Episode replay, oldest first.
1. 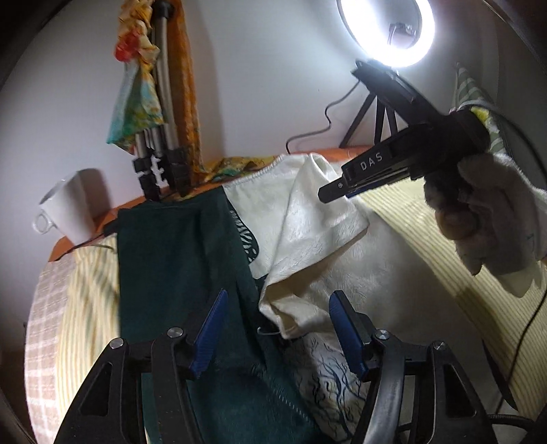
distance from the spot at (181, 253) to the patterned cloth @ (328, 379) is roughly 164 millimetres
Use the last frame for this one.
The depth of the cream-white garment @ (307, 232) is 195 millimetres.
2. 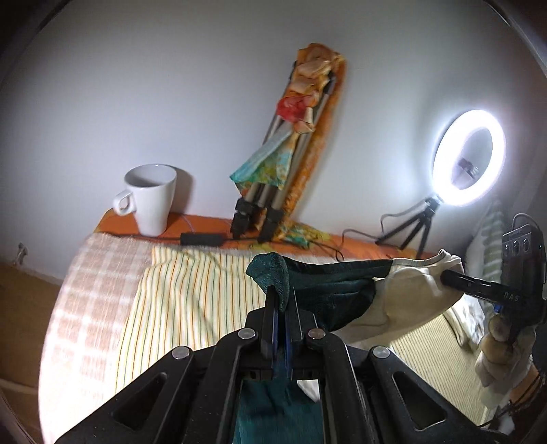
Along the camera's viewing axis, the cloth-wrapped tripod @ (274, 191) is 319 millimetres out.
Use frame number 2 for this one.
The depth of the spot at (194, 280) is 263 millimetres.
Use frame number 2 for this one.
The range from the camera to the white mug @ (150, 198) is 252 millimetres.
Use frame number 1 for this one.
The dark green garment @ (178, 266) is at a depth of 175 millimetres.
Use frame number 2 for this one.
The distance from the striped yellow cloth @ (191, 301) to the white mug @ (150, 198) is 151 millimetres.
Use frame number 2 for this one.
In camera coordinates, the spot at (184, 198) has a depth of 355 millimetres.
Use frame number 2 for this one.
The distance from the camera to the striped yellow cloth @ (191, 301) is 239 millimetres.
